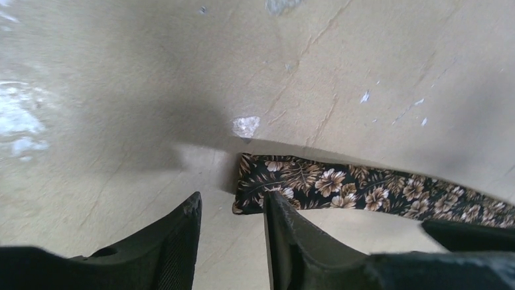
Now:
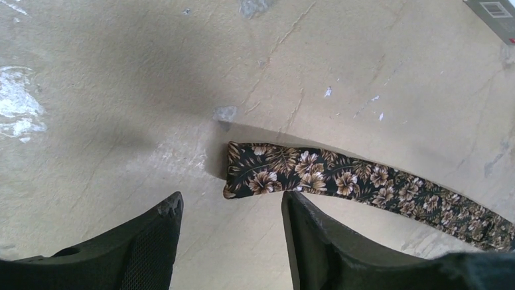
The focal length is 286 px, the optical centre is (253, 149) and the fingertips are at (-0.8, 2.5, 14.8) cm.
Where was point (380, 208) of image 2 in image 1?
[411, 220]
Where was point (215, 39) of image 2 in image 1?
[235, 41]
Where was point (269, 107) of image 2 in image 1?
[296, 115]
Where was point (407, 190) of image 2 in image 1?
[445, 201]
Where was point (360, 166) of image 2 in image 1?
[392, 180]
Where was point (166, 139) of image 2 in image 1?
[180, 154]
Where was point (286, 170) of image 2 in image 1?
[304, 187]
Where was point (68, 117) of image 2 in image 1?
[70, 133]
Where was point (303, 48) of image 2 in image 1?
[339, 47]
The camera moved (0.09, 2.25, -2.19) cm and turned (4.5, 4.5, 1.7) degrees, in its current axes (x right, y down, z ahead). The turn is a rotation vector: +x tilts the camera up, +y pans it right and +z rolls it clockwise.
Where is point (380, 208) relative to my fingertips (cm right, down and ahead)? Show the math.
In image 1: (411, 220)
Lens distortion: small
Corrected for the turn = (411, 220) rotated by (-4.5, -4.5, -1.7) degrees = (388, 237)
Parallax in y = 237 - 208 = 29 px
Pixels from centre = 237 - 149 = 88 px
Depth = (focal length * move down - pixels from centre * move ahead) / parallax = (286 * 2.25 - 88 * (-2.19)) / 29 = (643.5 - (-192.72)) / 29 = 836.22 / 29 = 28.8 cm
Right of the camera: about 13.0 cm
Down from the camera: about 6.0 cm
From the fingertips = (right, down, depth) - fingertips = (13.0, 6.0, 28.8) - (-0.8, 2.5, 14.8) = (13.8, 3.5, 14.0) cm
Would the fingertips close on that exact spot? no
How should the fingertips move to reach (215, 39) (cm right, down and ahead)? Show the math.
In image 1: (235, 41)
Lens distortion: small
Corrected for the turn = (235, 41) rotated by (-4.5, -4.5, -1.7) degrees = (210, 66)
Parallax in y = 66 - 39 = 27 px
Pixels from centre = 66 - 149 = -83 px
Depth = (focal length * move down - pixels from centre * move ahead) / parallax = (286 * 2.25 - (-83) * (-2.19)) / 27 = (643.5 - 181.77) / 27 = 461.73 / 27 = 17.1 cm
Right of the camera = (x - centre x) * depth / focal length = (215 - 253) * 17.1 / 286 = -2.3 cm
Down from the camera = (y - centre y) * depth / focal length = (39 - 149) * 17.1 / 286 = -6.6 cm
From the fingertips = (right, down, depth) - fingertips = (-2.3, -6.6, 17.1) - (-0.8, 2.5, 14.8) = (-1.5, -9.1, 2.3) cm
Would the fingertips close on that exact spot? no
